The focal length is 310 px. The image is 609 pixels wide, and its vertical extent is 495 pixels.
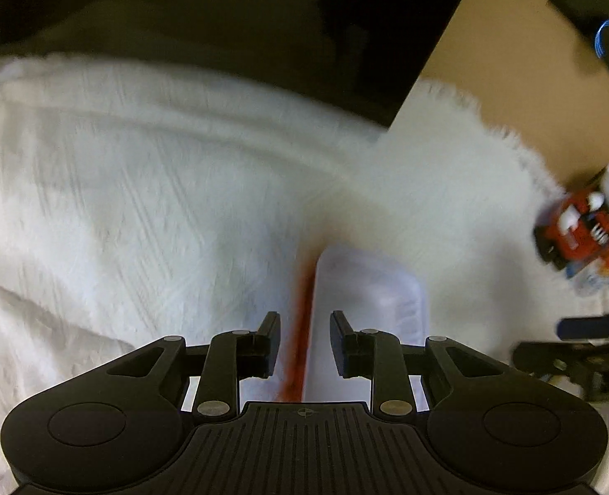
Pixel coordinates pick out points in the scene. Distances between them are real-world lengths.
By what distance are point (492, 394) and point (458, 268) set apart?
0.304m

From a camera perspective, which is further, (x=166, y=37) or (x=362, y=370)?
(x=166, y=37)

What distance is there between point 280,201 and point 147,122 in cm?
14.1

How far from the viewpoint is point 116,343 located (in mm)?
191

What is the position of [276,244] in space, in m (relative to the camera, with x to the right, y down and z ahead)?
(-0.022, -0.002, 0.238)

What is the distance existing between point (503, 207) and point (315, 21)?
34.5 centimetres

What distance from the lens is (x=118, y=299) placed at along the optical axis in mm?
198

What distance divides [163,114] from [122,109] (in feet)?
0.139

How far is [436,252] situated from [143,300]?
0.973 ft

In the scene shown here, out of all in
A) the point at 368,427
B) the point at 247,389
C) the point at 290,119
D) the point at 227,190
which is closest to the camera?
the point at 368,427

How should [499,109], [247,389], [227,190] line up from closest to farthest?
[247,389] → [227,190] → [499,109]

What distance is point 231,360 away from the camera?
0.081 meters

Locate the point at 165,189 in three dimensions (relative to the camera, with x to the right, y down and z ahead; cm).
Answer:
(-11.0, -4.6, 22.3)

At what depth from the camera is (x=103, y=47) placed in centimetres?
21.5

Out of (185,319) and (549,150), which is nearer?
(185,319)

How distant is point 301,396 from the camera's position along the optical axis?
0.214 meters

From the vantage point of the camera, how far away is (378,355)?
8.5 cm

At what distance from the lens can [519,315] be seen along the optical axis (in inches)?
13.05

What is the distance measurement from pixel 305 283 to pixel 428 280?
0.145 meters

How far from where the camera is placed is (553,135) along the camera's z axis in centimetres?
33.0

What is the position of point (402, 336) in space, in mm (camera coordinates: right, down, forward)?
(88, 79, 260)

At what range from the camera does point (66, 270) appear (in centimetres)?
18.9
